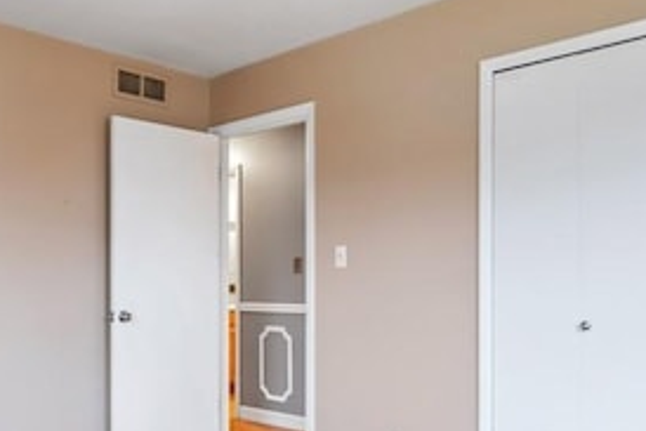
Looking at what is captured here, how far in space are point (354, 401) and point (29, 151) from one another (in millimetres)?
2172

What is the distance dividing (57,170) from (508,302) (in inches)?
95.5

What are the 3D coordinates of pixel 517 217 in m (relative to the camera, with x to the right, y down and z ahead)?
(0.83, 0.02, 3.16)

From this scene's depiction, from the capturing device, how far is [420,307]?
11.3ft

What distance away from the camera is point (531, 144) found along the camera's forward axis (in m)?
3.15

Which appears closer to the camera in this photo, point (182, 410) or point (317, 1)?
point (317, 1)

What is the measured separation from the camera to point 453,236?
3.35 metres

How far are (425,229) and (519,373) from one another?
2.60 ft

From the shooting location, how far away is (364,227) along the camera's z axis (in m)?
3.69

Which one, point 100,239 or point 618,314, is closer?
point 618,314

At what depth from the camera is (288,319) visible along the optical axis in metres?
5.47

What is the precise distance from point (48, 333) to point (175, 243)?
93cm

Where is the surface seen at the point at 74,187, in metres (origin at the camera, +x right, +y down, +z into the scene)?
(-1.40, -0.15, 3.84)

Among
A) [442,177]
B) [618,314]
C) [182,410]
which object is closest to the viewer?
[618,314]

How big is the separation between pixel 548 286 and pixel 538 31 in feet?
3.56

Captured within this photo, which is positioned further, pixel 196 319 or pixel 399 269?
pixel 196 319

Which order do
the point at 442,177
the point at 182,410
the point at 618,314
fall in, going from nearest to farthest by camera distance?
the point at 618,314
the point at 442,177
the point at 182,410

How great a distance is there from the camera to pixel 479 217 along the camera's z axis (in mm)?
3245

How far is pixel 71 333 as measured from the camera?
3.75m

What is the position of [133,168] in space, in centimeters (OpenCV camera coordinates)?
(-110, -26, 400)

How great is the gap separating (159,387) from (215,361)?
46 centimetres

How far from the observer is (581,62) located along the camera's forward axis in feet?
10.0

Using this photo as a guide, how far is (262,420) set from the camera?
552 centimetres
